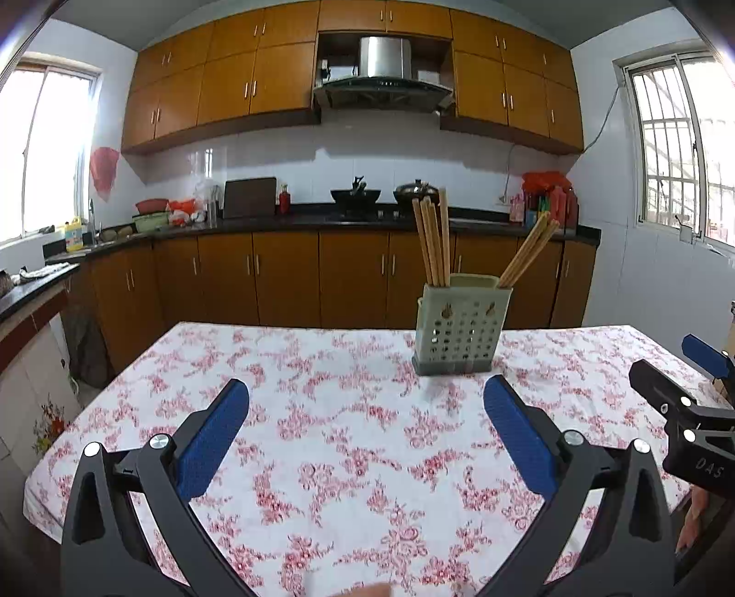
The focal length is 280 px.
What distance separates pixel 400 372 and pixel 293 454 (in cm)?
21.4

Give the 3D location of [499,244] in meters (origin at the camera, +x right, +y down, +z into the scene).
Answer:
(0.782, -0.316, 1.525)

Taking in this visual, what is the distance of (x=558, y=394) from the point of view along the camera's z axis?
1.133 feet

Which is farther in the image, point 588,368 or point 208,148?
point 208,148

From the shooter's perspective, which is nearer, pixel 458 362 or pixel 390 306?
pixel 458 362

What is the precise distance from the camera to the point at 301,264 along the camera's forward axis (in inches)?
60.18

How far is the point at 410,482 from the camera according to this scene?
0.760ft

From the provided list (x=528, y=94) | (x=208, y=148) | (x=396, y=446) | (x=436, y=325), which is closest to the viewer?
(x=396, y=446)

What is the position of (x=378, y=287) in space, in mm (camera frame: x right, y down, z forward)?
(66, -64, 1589)

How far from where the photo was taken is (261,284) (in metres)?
1.558

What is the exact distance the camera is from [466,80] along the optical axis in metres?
1.355

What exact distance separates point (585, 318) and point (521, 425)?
2.279 meters

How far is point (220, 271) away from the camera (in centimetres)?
151.5

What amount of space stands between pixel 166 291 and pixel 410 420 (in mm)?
1858

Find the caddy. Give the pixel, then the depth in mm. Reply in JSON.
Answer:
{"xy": [462, 333], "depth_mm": 393}

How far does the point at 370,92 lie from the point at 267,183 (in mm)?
977

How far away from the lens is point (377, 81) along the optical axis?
1.298 meters

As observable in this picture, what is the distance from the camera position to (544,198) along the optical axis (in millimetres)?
1775
